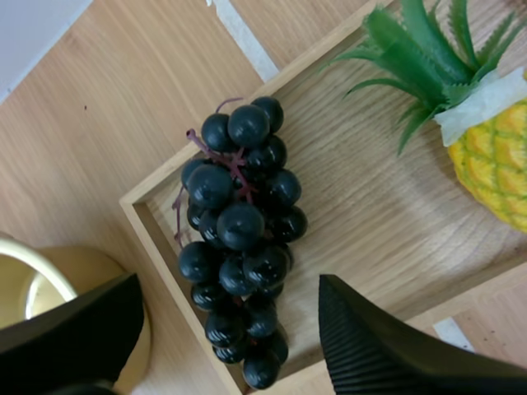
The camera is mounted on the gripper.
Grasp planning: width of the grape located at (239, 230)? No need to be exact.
2 cm.
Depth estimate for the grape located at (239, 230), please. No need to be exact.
14 cm.
